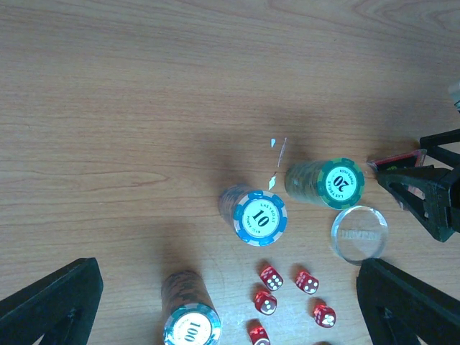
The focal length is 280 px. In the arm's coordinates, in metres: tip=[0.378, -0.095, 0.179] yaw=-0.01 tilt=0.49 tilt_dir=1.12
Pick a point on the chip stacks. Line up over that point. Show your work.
Chip stacks: pixel (260, 216)
Spot straight below the gripper: (189, 212)
Error right in the picture ≈ 0.045 m
Error up in the picture ≈ 0.004 m
Picture right, in the arm's axes = (cos(yaw), sin(yaw)) = (cos(-0.01), sin(-0.01)) = (1.000, -0.010)
Picture up, in the arm's axes = (-sin(yaw), cos(yaw)) = (0.010, 1.000)
Move = error right * picture right + error up * picture up = 0.045 * (1.000, -0.010) + 0.004 * (0.010, 1.000) = (0.045, 0.004) m
Target = tip + move = (0.378, -0.095) + (0.045, 0.004) = (0.423, -0.091) m
Distance to move = sqrt(0.045^2 + 0.004^2) = 0.045 m
Lined up already (within 0.02 m)? 0.045 >= 0.02, so no
